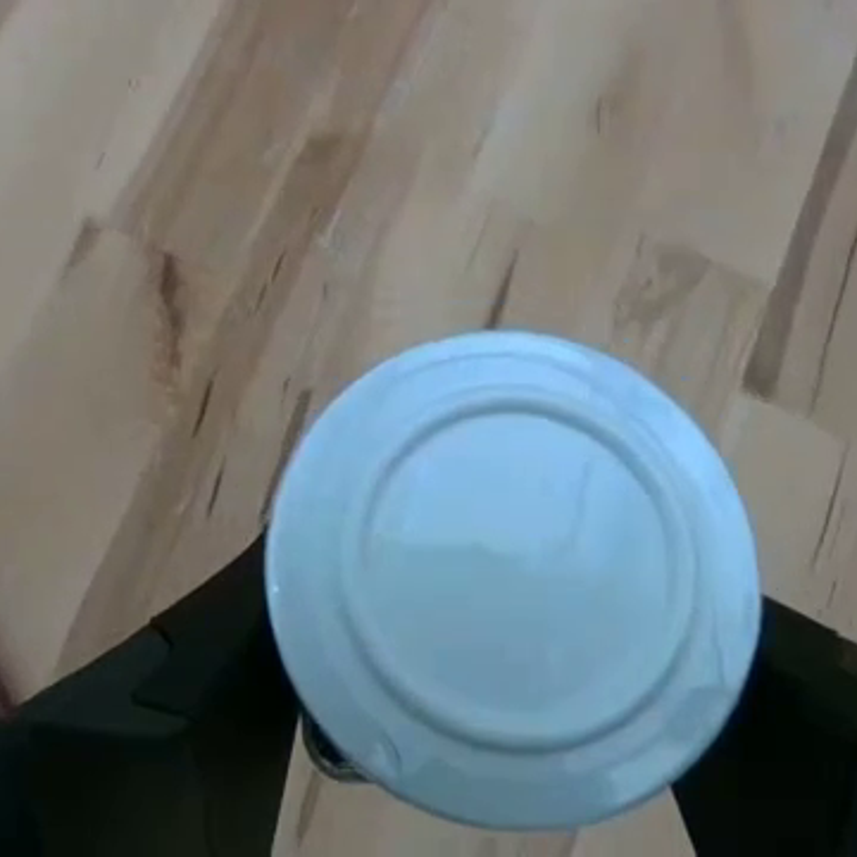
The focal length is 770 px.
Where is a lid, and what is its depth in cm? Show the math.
Position in the image: (515, 586)
Edges: (267, 580), (755, 580)
Apparent span = 755 − 267 = 488 px
Physical span ≈ 4.3 cm
Depth = focal length × physical span ÷ apparent span = 770 × 4.3 ÷ 488 = 6.8 cm
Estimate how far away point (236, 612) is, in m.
0.078
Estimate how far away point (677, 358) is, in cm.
20.9
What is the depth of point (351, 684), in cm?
6.5
